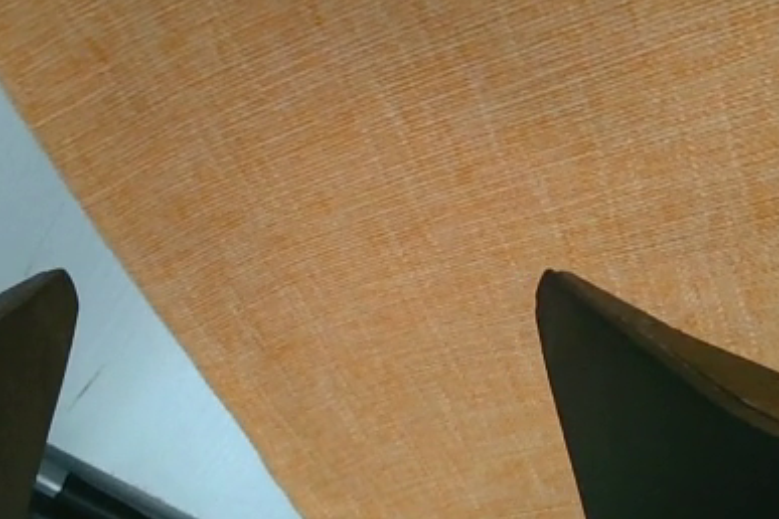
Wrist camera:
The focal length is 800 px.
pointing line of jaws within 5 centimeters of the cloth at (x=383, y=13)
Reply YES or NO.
YES
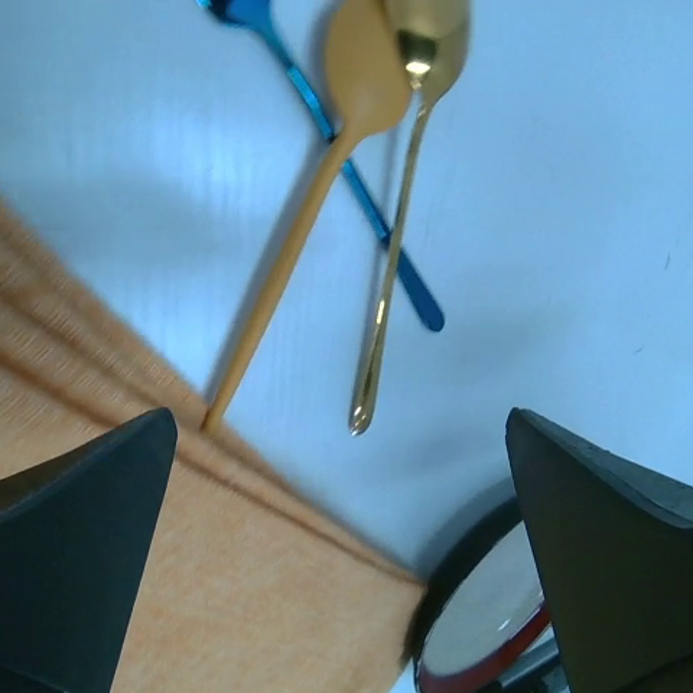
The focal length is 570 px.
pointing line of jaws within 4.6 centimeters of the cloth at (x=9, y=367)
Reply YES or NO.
NO
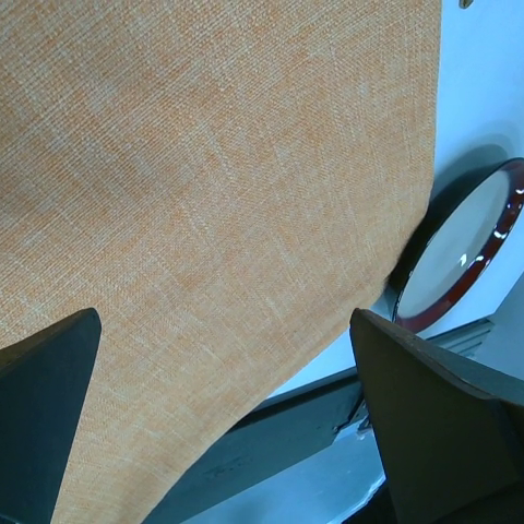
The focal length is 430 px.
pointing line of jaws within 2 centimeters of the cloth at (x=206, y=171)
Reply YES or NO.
YES
